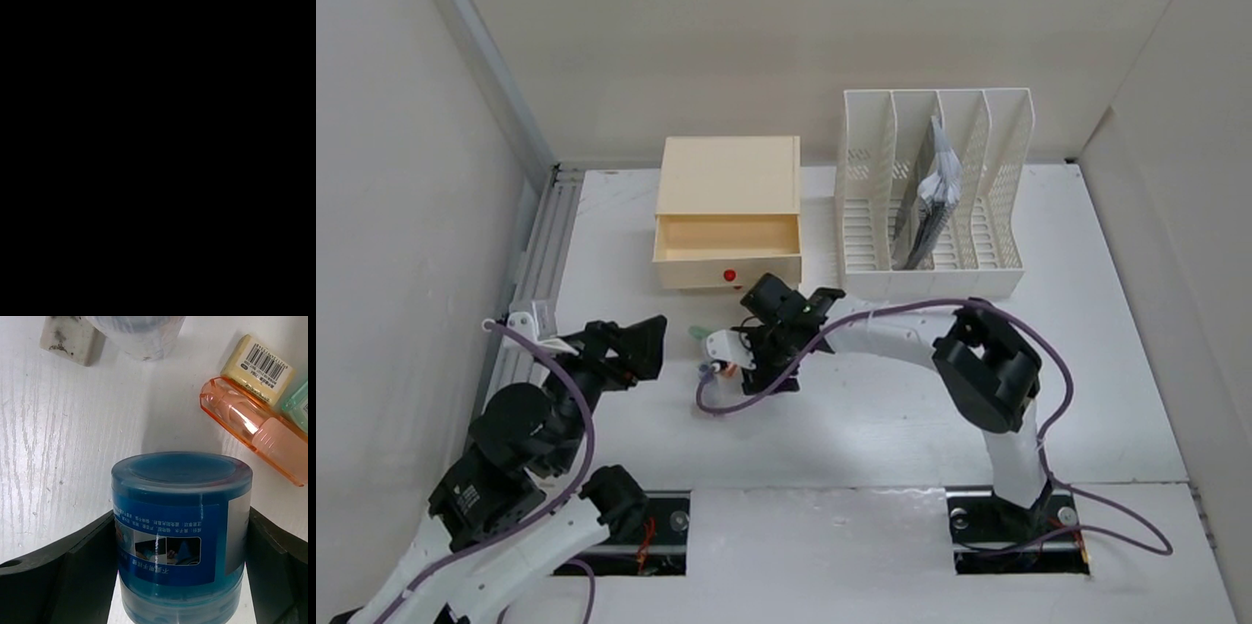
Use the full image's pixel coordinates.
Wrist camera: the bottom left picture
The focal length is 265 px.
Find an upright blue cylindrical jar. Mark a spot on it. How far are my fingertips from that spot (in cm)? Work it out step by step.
Where the fingertips would meet: pixel (183, 512), depth: about 14.9 cm
Upright blue cylindrical jar: pixel (178, 537), depth: about 9.5 cm
Forward = object depth - fingertip depth = 9.5 - 14.9 = -5.4 cm
Right of the fingertips: about 0.0 cm
Down from the fingertips: about 0.2 cm
Distance = sqrt(forward^2 + right^2 + down^2) = sqrt((-5.4)^2 + 0.0^2 + 0.2^2) = 5.4 cm
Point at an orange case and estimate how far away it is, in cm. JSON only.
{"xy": [264, 429], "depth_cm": 14.3}
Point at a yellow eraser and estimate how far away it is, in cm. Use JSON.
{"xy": [257, 361], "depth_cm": 13.2}
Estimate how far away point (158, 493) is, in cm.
9.2
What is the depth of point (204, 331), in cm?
13.5
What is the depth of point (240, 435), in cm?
14.6
